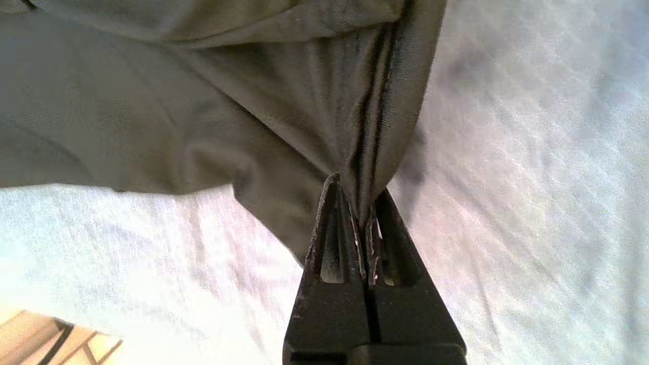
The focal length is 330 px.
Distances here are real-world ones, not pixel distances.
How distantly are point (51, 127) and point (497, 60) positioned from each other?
20.7 cm

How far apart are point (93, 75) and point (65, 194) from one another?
98 millimetres

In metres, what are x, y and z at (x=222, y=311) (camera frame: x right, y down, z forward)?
(-0.065, 0.080, 0.204)

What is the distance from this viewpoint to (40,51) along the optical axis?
150mm

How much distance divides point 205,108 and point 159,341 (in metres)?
0.187

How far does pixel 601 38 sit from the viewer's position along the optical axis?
4.10 inches

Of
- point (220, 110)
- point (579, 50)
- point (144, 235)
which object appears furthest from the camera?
point (144, 235)

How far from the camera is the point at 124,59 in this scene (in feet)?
0.465

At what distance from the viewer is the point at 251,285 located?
18.8cm

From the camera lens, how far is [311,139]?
0.131m

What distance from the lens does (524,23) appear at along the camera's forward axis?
0.108m

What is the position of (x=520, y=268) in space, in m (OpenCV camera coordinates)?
(0.085, 0.037, 0.141)

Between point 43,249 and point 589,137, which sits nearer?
point 589,137

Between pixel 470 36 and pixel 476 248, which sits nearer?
pixel 470 36

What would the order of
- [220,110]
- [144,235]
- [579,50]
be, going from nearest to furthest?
[579,50] → [220,110] → [144,235]

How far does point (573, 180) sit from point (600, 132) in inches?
0.76

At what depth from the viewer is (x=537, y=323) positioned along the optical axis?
5.80 inches

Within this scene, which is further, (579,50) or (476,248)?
(476,248)

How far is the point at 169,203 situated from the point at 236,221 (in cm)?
4.3

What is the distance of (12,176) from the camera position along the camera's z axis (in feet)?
0.606

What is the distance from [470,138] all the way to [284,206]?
0.081 m

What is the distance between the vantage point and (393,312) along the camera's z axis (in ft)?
0.238

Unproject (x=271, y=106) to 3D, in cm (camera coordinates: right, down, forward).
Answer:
(-2.2, -3.1, 13.1)
